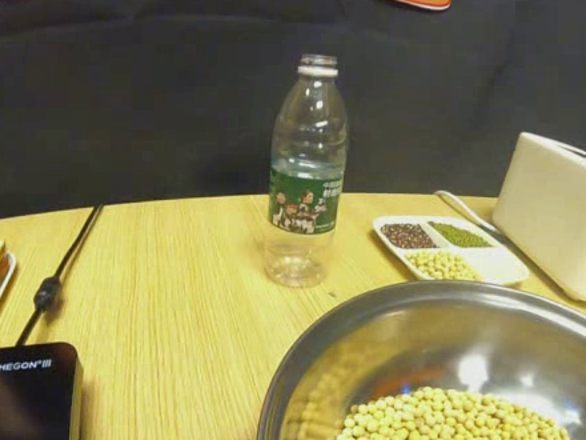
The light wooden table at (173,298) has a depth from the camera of 34 centimetres.
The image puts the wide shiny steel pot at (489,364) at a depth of 25 centimetres.
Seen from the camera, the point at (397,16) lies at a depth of 55 centimetres.
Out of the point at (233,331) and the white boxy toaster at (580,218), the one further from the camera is the white boxy toaster at (580,218).
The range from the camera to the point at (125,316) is 31 centimetres.
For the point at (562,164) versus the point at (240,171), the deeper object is the point at (240,171).
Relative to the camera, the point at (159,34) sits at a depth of 46 centimetres.
